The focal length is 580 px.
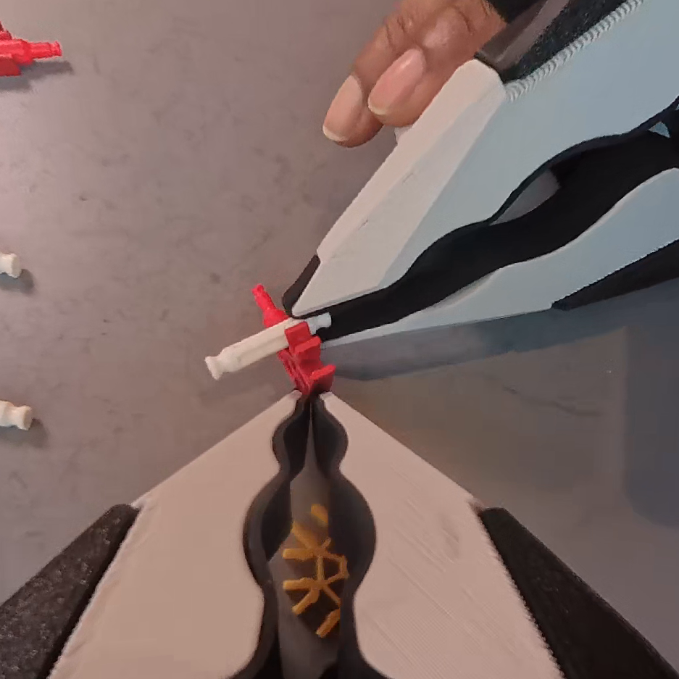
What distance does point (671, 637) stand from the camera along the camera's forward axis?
0.147m

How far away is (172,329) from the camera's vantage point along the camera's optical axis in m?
0.165

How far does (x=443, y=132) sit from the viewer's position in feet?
0.429

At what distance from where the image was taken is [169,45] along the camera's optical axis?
0.688ft

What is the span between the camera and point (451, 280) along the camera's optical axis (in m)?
0.153

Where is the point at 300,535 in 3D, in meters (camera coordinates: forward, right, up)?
(0.141, -0.010, -0.051)

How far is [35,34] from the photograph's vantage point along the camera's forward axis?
0.664 feet

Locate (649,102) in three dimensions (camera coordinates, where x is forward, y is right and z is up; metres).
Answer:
(0.135, 0.063, 0.046)

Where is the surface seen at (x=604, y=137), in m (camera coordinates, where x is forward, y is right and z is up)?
(0.137, 0.055, 0.040)

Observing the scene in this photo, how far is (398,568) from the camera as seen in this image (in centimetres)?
8.1

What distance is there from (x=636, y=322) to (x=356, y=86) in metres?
0.110

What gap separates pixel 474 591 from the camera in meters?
0.076

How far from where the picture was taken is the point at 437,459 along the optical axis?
0.160 m
